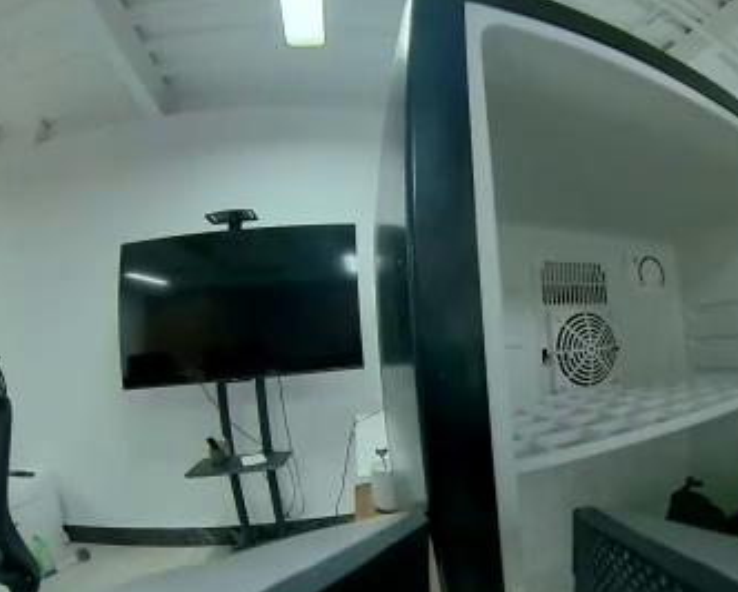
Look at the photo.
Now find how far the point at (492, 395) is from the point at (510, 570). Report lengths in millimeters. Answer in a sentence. Taking depth into account, the point at (510, 570) and the point at (492, 395) are 60mm apart.
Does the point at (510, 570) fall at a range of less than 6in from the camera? yes
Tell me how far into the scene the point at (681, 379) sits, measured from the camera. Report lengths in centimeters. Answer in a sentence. The z-distance from the camera to the point at (681, 379) is 29cm.
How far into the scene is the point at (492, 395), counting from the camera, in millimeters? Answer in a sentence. The z-distance from the camera to the point at (492, 395) is 99mm.
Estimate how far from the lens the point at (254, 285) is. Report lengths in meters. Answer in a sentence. Seen from the camera, the point at (254, 285) lies at a depth of 1.71m.
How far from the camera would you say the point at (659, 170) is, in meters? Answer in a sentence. From the lens, the point at (659, 170) is about 0.19m away.
